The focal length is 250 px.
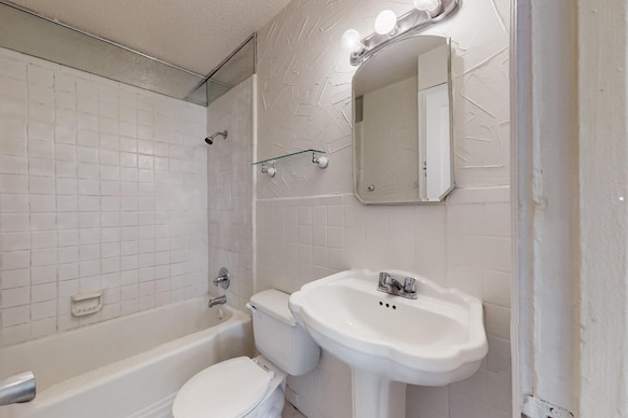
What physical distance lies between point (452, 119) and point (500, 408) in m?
0.94

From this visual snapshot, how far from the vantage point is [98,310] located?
5.55 ft

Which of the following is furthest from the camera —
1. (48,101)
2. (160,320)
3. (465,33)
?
(160,320)

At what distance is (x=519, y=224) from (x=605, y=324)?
10cm

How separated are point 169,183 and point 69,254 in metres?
0.80

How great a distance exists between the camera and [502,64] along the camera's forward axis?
2.58 feet

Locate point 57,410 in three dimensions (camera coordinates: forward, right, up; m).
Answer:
(1.02, -1.08, -0.85)

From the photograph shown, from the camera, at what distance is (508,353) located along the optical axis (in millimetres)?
798

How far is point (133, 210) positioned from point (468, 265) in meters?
2.14

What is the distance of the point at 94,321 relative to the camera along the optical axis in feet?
5.52

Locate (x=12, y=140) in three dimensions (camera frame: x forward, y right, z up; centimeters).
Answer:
(140, -178, 40)

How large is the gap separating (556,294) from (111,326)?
2.34 m

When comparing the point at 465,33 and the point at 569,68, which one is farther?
the point at 465,33

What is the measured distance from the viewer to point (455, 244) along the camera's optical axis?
2.90 ft

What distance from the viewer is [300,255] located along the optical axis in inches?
55.6

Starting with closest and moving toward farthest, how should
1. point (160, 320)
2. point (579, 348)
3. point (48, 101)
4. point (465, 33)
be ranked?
point (579, 348) → point (465, 33) → point (48, 101) → point (160, 320)

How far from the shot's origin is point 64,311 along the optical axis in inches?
62.2

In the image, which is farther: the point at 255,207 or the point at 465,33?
the point at 255,207

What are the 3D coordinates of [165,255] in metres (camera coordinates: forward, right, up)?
(2.01, -1.23, -0.38)

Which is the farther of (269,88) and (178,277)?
(178,277)

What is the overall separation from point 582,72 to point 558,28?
51 mm

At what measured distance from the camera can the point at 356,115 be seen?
115cm

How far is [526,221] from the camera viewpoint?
264mm
